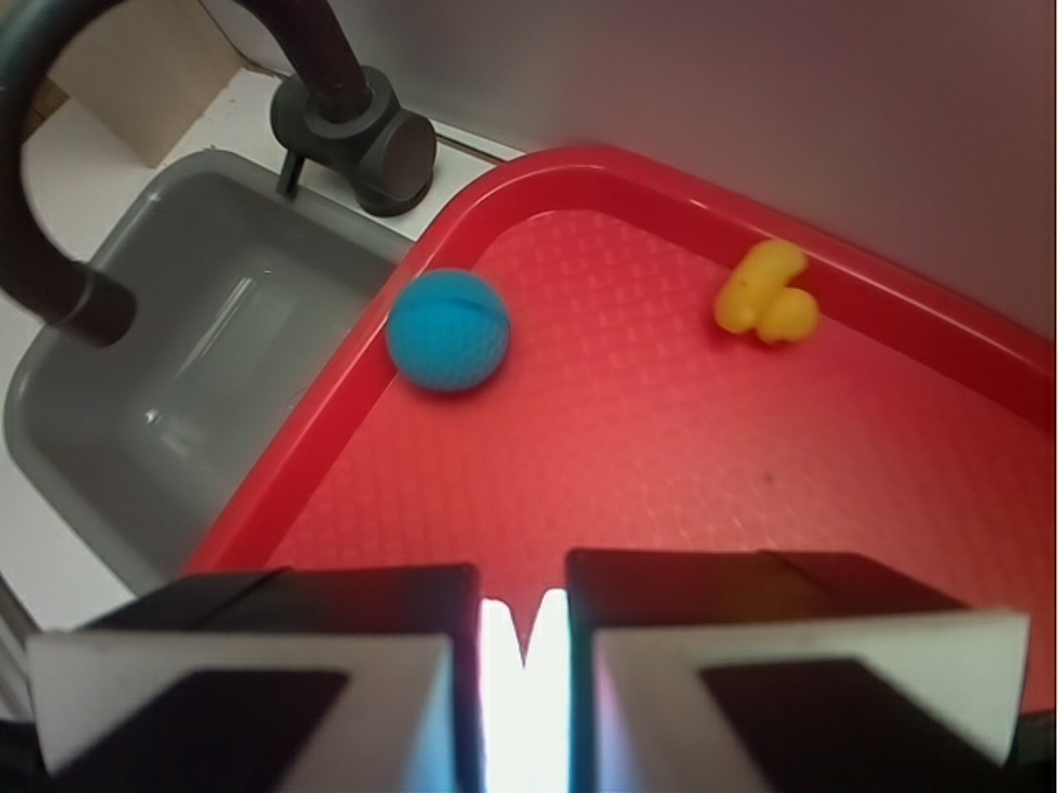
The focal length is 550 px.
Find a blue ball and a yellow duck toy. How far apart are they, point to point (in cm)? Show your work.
Blue ball: at (450, 321), depth ≈ 17.2 cm
Yellow duck toy: at (754, 301), depth ≈ 16.5 cm
Offset in the image plane ≈ 9.4 cm
Depth offset = 17.2 − 16.5 = 0.7 cm
Straight-line distance = √(offset in the image plane² + depth offset²) = √(9.4² + 0.7²) = 9.4 cm
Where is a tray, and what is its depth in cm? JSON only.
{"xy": [890, 438], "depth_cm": 16.7}
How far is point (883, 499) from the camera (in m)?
0.163
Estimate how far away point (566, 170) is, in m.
0.205
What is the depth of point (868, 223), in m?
0.165
